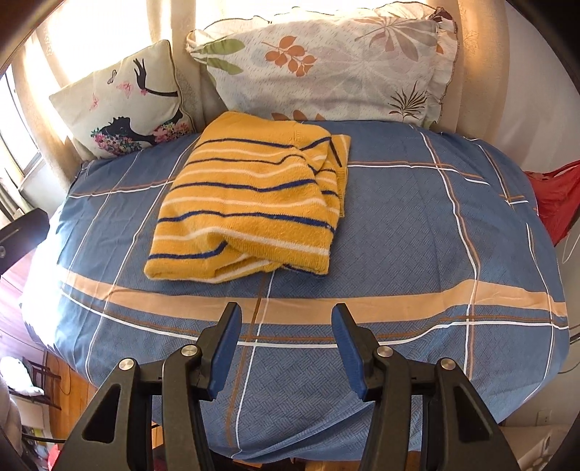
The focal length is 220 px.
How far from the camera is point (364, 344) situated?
8.0 cm

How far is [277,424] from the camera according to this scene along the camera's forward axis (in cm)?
14.2

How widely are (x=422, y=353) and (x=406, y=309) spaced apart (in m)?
0.048

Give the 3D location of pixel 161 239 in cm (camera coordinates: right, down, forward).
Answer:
(-13.3, -1.1, 21.2)

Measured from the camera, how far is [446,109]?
0.312 metres

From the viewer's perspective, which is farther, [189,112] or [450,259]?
[189,112]

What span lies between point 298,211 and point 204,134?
22.9 cm

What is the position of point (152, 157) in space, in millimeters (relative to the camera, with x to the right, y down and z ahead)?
(-297, -204, 399)

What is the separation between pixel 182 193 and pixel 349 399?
0.845 ft

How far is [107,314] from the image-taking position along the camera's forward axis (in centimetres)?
21.1

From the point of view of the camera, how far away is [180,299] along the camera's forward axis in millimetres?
219

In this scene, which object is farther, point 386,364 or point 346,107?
point 346,107

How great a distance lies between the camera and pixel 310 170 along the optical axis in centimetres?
19.7

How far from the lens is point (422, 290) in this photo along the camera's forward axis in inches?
7.45

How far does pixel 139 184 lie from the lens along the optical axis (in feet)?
1.160

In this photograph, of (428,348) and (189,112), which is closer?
(428,348)

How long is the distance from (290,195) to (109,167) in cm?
54.4

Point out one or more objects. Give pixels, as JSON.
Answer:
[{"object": "red bag", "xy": [555, 196]}]
